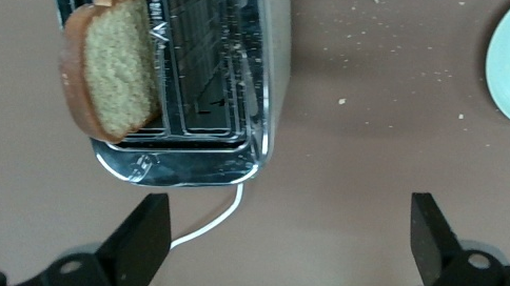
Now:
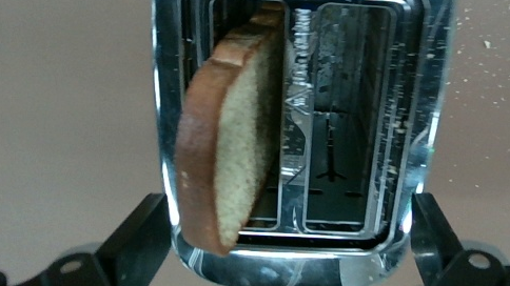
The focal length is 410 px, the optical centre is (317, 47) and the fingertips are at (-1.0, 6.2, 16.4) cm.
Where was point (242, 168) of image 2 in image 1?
[123, 82]
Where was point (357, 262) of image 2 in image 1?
[229, 158]
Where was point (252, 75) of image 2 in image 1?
[126, 15]
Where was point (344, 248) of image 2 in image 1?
[218, 148]
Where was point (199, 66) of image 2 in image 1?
[79, 7]
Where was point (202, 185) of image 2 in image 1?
[77, 82]
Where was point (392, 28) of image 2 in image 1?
out of view
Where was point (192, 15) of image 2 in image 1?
out of view
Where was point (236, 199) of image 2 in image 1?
[119, 102]
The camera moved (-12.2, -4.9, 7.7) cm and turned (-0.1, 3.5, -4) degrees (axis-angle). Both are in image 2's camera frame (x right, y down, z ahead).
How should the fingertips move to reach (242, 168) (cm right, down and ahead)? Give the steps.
Match in image 1: (123, 82)
Lens distortion: small
Without the rotation = (123, 82) rotated by (0.1, -3.5, 4) degrees = (89, 67)
Disparity in x = 89 - 242 = -153 px
Pixels from centre = 89 - 317 = -228 px
Depth = (focal length * move right - pixels from centre * move ahead) / disparity = (410 * (-12.2) - (-228) * 7.7) / (-153) = (-5002 - (-1755.6)) / (-153) = -3246.4 / (-153) = 21.2 cm
Right of the camera = (x - centre x) * depth / focal length = (242 - 317) * 21.2 / 410 = -3.9 cm
Down from the camera = (y - centre y) * depth / focal length = (168 - 47) * 21.2 / 410 = 6.3 cm
Offset = (right, down, depth) - fingertips = (-3.9, 6.3, 21.2) - (-1.0, 6.2, 16.4) = (-2.9, 0.1, 4.8) cm
Between the fingers? no
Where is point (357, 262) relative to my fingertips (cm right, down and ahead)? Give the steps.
Match in image 1: (229, 158)
Lens distortion: small
Without the rotation = (229, 158) rotated by (0.1, -3.5, 4) degrees = (195, 152)
Disparity in x = 195 - 357 = -162 px
Pixels from centre = 195 - 317 = -122 px
Depth = (focal length * move right - pixels from centre * move ahead) / disparity = (410 * (-12.2) - (-122) * 7.7) / (-162) = (-5002 - (-939.4)) / (-162) = -4062.6 / (-162) = 25.1 cm
Right of the camera = (x - centre x) * depth / focal length = (357 - 317) * 25.1 / 410 = 2.4 cm
Down from the camera = (y - centre y) * depth / focal length = (262 - 47) * 25.1 / 410 = 13.2 cm
Offset = (right, down, depth) - fingertips = (2.4, 13.2, 25.1) - (-1.0, 6.2, 16.4) = (3.4, 7.0, 8.7) cm
Between the fingers? no
